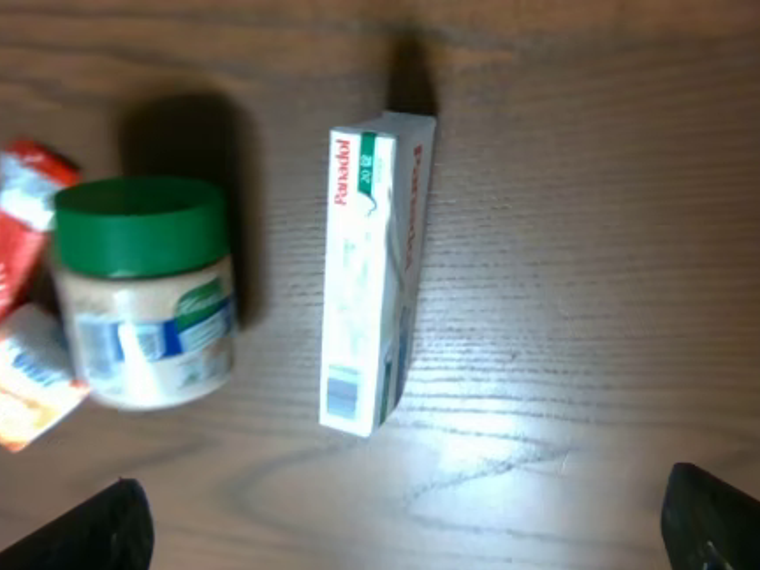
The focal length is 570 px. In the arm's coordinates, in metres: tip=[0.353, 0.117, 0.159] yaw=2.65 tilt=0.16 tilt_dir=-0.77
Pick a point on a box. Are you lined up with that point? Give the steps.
Box: at (382, 150)
Spot straight below the gripper: (457, 250)
Offset right in the picture ≈ -0.022 m
Offset up in the picture ≈ 0.048 m
Picture right, in the arm's axes = (cos(yaw), sin(yaw)) = (cos(2.65), sin(2.65)) = (-0.882, 0.472)
Picture up, in the arm's axes = (-sin(yaw), cos(yaw)) = (-0.472, -0.882)
Move = offset right × picture right + offset up × picture up = -0.022 × (-0.882, 0.472) + 0.048 × (-0.472, -0.882) = (-0.003, -0.053) m
Goal = tip + move = (0.353, 0.117) + (-0.003, -0.053) = (0.350, 0.064) m
Distance to move = √((-0.003)² + (-0.053)²) = 0.053 m
Lined up (within 0.02 m)? 0.053 ≥ 0.02, so no
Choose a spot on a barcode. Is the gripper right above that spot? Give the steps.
Barcode: at (342, 387)
Spot straight below the gripper: (457, 250)
Offset right in the picture ≈ -0.040 m
Offset up in the picture ≈ -0.043 m
Picture right, in the arm's axes = (cos(yaw), sin(yaw)) = (cos(2.65), sin(2.65)) = (-0.882, 0.472)
Picture up, in the arm's axes = (-sin(yaw), cos(yaw)) = (-0.472, -0.882)
Move = offset right × picture right + offset up × picture up = -0.040 × (-0.882, 0.472) + (-0.043) × (-0.472, -0.882) = (0.056, 0.019) m
Goal = tip + move = (0.353, 0.117) + (0.056, 0.019) = (0.409, 0.136) m
Distance to move = √(0.056² + 0.019²) = 0.059 m
Lined up (within 0.02 m)? 0.059 ≥ 0.02, so no
